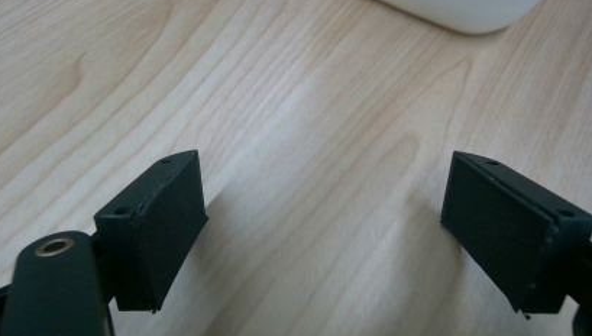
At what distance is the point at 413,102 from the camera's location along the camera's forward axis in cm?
12.2

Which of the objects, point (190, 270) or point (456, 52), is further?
point (456, 52)

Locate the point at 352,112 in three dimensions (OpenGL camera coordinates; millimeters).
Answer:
(22, 21, -120)

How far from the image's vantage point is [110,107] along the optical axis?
0.122m

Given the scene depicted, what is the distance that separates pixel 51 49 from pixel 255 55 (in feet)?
0.293

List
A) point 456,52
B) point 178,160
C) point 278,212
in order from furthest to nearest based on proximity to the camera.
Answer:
point 456,52
point 278,212
point 178,160

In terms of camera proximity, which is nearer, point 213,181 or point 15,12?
point 213,181

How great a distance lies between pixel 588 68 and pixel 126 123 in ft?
0.614

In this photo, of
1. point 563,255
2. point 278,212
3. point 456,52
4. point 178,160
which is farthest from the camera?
point 456,52

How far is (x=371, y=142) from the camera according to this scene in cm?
11.4

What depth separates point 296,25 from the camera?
14.1 centimetres

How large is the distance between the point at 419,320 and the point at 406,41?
0.110 metres

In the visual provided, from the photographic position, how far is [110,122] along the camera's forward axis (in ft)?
0.390

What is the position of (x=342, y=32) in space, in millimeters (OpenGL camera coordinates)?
(21, 60, -139)

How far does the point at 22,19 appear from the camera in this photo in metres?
0.145

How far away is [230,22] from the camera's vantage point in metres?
0.142

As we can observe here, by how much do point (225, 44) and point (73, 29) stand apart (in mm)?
71

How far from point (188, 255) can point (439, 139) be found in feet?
0.311

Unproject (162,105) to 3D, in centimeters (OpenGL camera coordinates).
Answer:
(-5.2, 2.5, -12.2)

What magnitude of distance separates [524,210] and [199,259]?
0.086 meters

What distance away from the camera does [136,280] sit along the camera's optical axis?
2.50 inches

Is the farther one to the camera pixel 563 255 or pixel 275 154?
pixel 275 154

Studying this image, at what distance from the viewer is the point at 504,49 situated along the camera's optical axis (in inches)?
5.26
